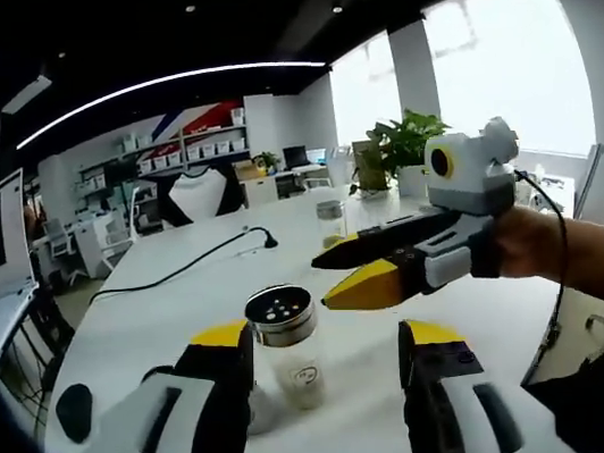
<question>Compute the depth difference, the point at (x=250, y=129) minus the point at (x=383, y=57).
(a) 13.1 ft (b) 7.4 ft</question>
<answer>b</answer>
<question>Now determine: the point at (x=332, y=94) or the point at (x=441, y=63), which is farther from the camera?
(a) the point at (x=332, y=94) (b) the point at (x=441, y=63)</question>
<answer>a</answer>
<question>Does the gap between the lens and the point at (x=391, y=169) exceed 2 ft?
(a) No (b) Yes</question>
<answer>b</answer>
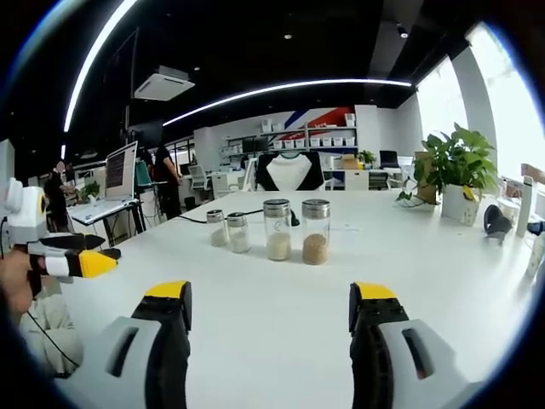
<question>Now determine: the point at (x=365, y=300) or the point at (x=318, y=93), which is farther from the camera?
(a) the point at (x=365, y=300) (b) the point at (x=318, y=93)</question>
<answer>b</answer>
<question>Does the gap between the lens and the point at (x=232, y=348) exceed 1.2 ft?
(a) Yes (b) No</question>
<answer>b</answer>
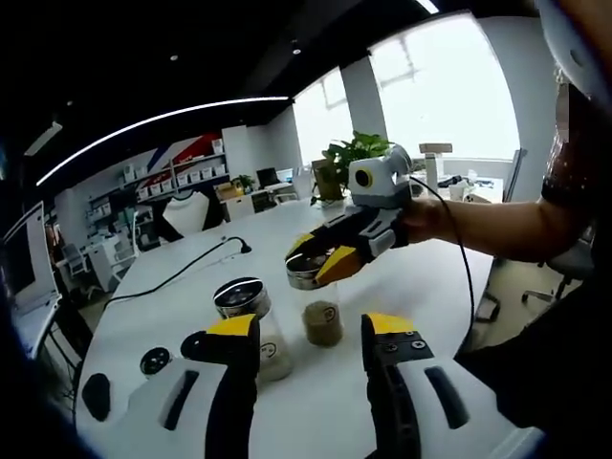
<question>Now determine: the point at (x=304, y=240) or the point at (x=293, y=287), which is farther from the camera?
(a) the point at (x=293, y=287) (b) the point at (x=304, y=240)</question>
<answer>b</answer>
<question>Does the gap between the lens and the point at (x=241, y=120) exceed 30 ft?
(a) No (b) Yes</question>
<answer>a</answer>
